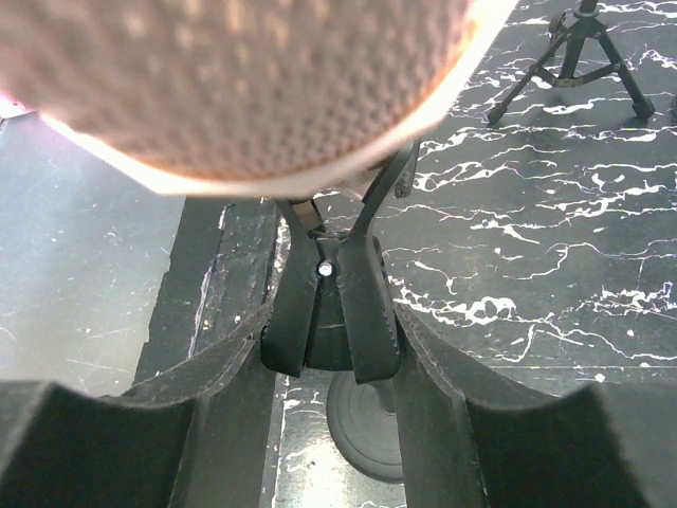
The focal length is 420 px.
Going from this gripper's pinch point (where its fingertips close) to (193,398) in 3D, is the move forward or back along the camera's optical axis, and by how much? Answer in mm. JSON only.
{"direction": "back", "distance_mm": 83}

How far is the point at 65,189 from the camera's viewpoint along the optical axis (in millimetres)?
566

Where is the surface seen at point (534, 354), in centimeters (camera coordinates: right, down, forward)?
(16.3, 8.0, 34.3)

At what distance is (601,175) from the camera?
16.53 inches

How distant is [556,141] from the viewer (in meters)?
0.453

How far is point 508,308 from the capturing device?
0.367m

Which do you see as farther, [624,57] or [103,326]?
[624,57]

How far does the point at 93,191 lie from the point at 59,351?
22.8cm

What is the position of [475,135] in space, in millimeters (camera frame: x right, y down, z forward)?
(158, -141, 478)

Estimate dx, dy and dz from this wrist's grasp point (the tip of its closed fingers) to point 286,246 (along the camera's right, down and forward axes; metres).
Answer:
(-0.056, -0.033, 0.304)

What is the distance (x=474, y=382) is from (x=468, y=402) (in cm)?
1.7

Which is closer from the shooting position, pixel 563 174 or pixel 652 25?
pixel 563 174

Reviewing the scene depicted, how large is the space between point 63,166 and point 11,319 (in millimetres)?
240

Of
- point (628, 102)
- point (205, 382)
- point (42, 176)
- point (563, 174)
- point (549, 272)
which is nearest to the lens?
point (205, 382)

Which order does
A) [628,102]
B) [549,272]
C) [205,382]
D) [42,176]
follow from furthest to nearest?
1. [42,176]
2. [628,102]
3. [549,272]
4. [205,382]

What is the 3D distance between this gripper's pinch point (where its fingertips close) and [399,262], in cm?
26.9

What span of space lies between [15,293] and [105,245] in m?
0.117

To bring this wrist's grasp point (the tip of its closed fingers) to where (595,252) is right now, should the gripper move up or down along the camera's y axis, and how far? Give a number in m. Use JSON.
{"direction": "up", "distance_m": 0.025}

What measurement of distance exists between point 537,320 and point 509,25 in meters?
0.436

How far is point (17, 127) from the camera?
672 millimetres

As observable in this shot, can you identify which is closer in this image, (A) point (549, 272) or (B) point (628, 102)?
(A) point (549, 272)

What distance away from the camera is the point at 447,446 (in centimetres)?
6.9

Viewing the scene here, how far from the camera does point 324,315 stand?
0.378 ft

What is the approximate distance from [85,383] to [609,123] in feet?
2.019

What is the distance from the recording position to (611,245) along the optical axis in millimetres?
379

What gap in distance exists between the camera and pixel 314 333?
0.115 m

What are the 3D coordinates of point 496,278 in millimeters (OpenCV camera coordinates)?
(146, 19, 383)
